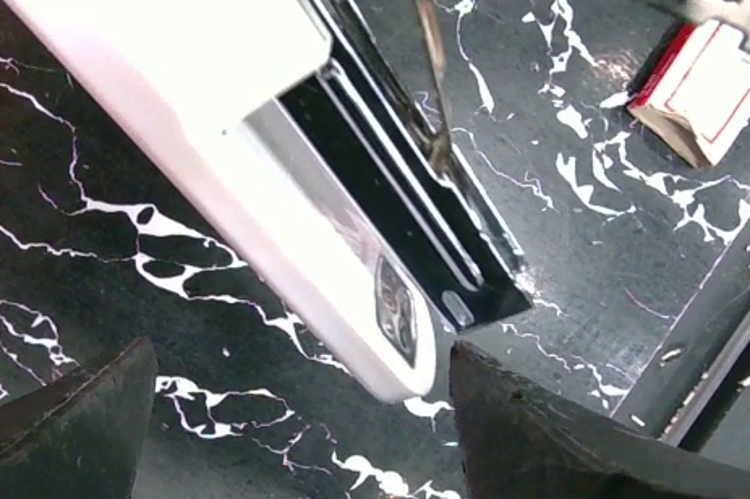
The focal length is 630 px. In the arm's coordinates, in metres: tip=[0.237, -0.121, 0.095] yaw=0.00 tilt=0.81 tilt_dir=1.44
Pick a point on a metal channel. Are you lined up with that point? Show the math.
Metal channel: pixel (410, 206)
Going straight down, the gripper lands at: (269, 313)
Gap right in the picture ≈ 0.008 m
Gap up in the picture ≈ 0.033 m
Picture right, in the arm's axes = (cos(yaw), sin(yaw)) = (cos(0.00), sin(0.00)) = (1.000, 0.000)
Picture up, in the arm's axes = (-sin(yaw), cos(yaw)) = (0.000, 1.000)
Move = gap right · picture right + gap up · picture up = 0.008 · (1.000, 0.000) + 0.033 · (0.000, 1.000) = (0.008, 0.033) m
New position = tip + move = (0.237, -0.121) + (0.008, 0.033) = (0.245, -0.088) m
Distance to move = √(0.008² + 0.033²) = 0.034 m
Lined up (within 0.02 m)? 0.034 ≥ 0.02, so no
